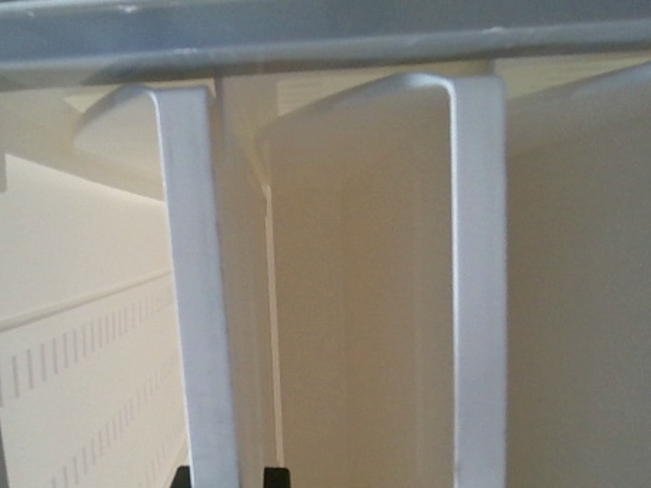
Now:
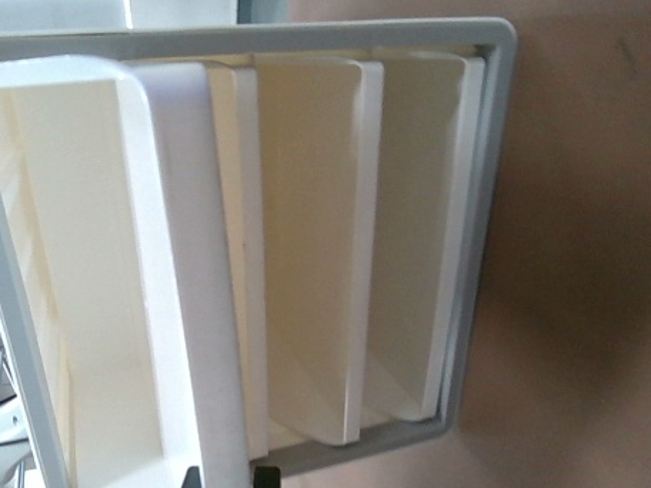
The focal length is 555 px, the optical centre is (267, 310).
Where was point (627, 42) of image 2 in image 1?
out of view
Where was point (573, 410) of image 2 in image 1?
out of view
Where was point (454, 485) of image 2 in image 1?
out of view
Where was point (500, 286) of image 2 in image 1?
out of view
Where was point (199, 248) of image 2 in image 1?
moved
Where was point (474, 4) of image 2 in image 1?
out of view
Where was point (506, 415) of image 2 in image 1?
out of view
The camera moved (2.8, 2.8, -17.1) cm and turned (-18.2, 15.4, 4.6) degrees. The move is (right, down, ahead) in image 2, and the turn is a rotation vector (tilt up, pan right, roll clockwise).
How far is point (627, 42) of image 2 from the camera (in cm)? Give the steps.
Match in image 1: out of view, so can't triangulate
Depth by eye ≈ 23.4 cm
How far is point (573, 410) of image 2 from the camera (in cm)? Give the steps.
Match in image 1: out of view, so can't triangulate
Depth by eye ≈ 29.4 cm
